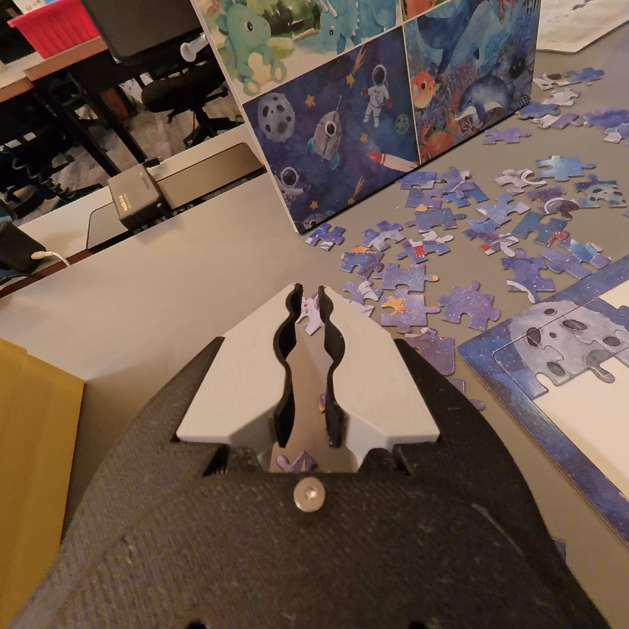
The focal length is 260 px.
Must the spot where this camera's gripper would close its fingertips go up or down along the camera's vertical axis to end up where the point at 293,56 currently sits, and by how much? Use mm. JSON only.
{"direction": "up", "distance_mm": 178}

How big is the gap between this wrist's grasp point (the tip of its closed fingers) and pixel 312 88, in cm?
17.6

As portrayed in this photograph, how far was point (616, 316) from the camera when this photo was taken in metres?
0.162

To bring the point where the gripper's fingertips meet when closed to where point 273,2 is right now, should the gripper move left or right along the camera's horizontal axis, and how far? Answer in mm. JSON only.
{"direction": "left", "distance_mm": 28}

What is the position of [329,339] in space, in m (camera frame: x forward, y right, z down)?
(0.109, 0.006, 0.010)

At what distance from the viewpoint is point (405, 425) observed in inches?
2.62

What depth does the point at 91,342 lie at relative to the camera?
0.251 meters

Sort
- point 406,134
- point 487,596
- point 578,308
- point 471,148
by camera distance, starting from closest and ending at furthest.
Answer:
point 487,596 → point 578,308 → point 406,134 → point 471,148

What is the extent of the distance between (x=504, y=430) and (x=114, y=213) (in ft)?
1.625

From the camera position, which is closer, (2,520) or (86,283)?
(2,520)

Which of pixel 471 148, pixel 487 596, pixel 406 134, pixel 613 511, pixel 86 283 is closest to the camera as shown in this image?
pixel 487 596

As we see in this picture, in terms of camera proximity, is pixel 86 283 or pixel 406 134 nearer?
pixel 406 134

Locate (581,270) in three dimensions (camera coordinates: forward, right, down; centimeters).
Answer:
(18.3, 18.5, -3.1)

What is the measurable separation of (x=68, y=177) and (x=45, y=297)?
3049mm

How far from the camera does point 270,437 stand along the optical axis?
0.230 ft

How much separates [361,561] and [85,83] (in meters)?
1.746

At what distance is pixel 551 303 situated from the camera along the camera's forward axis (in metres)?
0.176

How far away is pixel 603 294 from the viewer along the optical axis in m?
0.171

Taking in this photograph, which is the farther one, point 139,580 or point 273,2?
point 273,2

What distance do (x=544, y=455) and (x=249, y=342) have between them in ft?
0.527

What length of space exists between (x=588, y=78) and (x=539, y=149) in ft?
0.476

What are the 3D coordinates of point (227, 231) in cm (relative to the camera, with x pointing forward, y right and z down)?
(29.8, -9.8, -9.4)

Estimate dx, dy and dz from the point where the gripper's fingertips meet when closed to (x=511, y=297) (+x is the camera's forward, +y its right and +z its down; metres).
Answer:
(0.031, 0.137, 0.003)

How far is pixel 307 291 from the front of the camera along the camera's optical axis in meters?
0.227

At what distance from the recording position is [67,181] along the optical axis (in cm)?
232.4

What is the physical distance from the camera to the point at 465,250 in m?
0.214

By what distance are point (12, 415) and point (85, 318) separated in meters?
0.135
